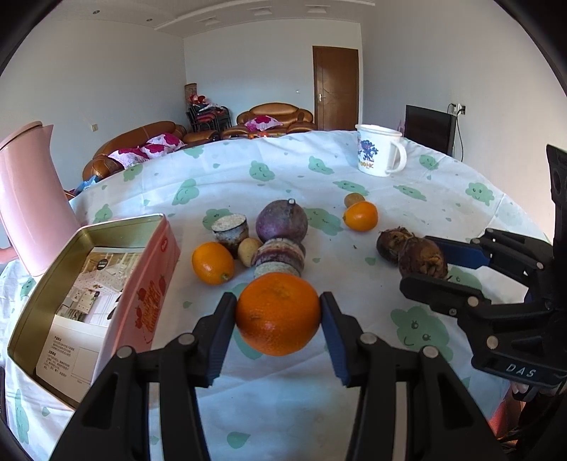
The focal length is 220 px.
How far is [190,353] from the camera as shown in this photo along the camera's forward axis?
0.07 m

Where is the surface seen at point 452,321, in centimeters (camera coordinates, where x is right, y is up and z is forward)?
(15.0, -6.8, 13.1)

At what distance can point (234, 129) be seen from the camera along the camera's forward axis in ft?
10.24

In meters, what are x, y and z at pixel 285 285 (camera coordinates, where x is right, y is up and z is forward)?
(0.004, -0.022, 0.108)

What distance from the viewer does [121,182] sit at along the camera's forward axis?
32.4cm

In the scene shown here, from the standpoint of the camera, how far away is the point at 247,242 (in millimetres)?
192

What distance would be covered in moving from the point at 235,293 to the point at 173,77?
15.092 ft

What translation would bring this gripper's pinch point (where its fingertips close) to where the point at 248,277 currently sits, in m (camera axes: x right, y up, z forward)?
(-0.026, 0.004, 0.061)

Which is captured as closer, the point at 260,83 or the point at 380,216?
the point at 380,216

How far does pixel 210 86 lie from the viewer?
11.073ft

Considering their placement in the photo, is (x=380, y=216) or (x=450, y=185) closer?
(x=380, y=216)

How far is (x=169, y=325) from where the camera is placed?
5.93 inches

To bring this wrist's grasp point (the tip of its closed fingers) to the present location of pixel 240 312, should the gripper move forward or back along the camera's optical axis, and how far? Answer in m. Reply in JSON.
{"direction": "back", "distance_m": 0.027}

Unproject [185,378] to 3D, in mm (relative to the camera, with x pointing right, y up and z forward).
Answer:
(-30, -44, 55)

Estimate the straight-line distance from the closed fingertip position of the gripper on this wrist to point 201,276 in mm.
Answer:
76

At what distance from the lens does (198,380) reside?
0.208 ft

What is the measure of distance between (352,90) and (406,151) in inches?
161.05

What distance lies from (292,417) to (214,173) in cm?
38.1

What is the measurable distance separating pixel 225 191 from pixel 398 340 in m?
0.31

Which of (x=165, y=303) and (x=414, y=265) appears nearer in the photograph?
(x=414, y=265)

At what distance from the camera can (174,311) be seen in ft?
0.53

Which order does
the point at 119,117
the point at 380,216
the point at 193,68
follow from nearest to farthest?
the point at 380,216
the point at 119,117
the point at 193,68

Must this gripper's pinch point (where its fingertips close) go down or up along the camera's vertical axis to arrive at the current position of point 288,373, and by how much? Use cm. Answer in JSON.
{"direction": "down", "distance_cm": 4.8}

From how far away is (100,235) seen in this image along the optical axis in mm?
208

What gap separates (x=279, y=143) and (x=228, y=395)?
442 millimetres

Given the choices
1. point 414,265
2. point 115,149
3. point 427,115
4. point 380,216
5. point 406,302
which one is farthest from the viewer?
point 115,149

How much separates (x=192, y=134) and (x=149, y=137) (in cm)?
83.8
